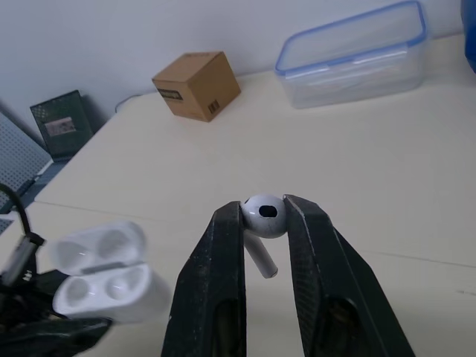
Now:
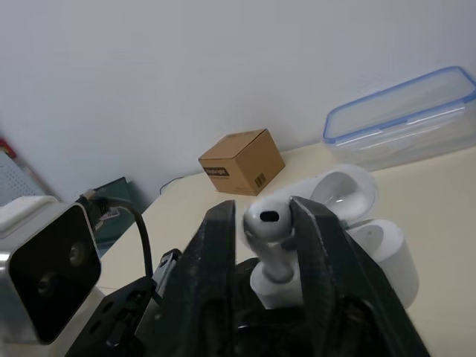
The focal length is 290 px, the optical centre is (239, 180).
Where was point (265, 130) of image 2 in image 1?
[221, 53]
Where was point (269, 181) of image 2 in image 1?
[222, 108]
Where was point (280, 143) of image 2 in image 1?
[239, 66]
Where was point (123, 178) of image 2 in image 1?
[77, 92]
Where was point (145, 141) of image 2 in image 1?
[95, 53]
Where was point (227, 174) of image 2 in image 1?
[180, 98]
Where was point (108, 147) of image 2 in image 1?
[54, 56]
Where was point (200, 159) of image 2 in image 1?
[153, 79]
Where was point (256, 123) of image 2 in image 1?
[212, 44]
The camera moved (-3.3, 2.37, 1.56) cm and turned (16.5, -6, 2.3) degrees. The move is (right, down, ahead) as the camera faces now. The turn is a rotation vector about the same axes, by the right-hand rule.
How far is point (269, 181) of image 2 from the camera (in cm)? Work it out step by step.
Match in image 1: (222, 108)
Lens distortion: small
With the camera's turn undone = (222, 108) rotated by (-16.5, 6, -2.3) degrees = (252, 193)
Parallax in x = 252 - 269 = -17 px
Pixels from centre = 252 - 239 = 13 px
Depth = (focal length * move right - pixels from centre * move ahead) / parallax = (290 * (-3.3) - 13 * 1.56) / (-17) = (-957 - 20.28) / (-17) = -977.28 / (-17) = 57.5 cm
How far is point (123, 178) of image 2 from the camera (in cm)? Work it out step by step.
Match in image 1: (77, 92)
Lens distortion: small
With the camera's turn undone = (77, 92) rotated by (-16.5, 6, -2.3) degrees = (119, 186)
Parallax in y = 186 - 178 = 8 px, too small to triangulate
Depth by eye ≈ 100.0 cm
